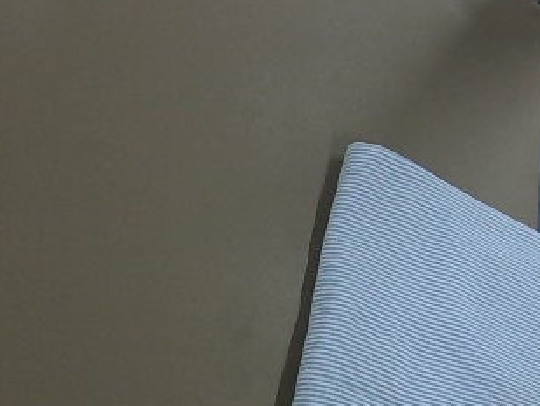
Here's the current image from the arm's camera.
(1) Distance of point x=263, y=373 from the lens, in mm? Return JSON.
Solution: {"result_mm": 372}
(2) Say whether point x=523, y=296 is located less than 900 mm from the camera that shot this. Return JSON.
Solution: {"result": true}
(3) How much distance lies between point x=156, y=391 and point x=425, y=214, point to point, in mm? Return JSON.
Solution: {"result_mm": 179}
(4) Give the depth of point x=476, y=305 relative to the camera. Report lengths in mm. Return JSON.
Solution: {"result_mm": 436}
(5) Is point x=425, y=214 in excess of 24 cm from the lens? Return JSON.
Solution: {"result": true}
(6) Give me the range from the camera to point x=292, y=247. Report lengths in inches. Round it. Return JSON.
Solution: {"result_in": 16}
